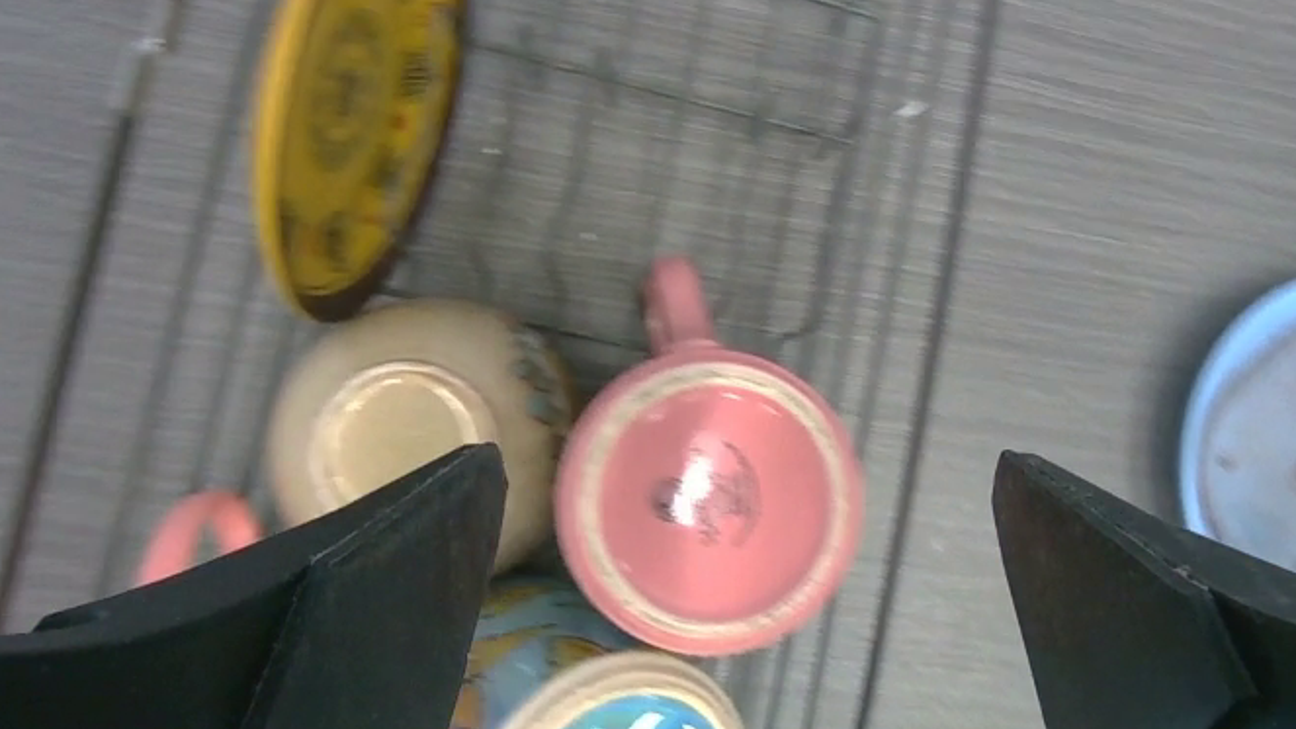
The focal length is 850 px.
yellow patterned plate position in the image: [356, 94]
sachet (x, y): Not visible.
